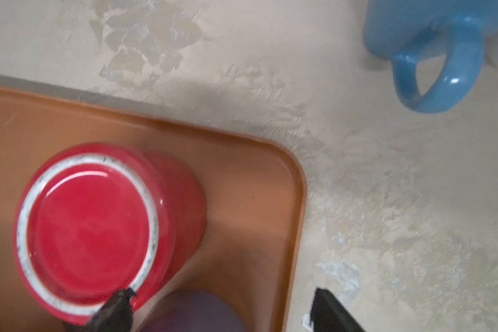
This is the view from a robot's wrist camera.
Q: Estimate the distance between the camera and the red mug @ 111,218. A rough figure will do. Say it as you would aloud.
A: thirteen centimetres
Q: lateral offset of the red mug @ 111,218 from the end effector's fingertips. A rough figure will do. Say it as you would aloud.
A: five centimetres left
